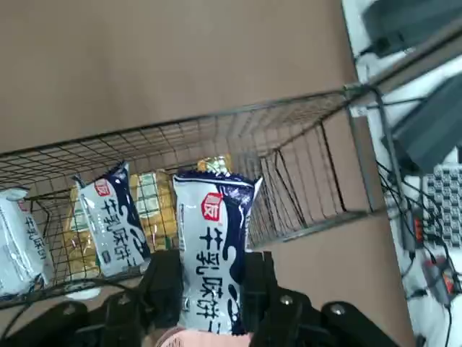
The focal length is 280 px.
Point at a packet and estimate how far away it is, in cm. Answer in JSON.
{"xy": [214, 202], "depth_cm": 11.4}
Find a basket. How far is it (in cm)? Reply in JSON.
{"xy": [276, 140], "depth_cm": 63.5}
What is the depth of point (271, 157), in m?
0.633
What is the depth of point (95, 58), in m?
0.601
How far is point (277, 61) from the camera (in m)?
0.644
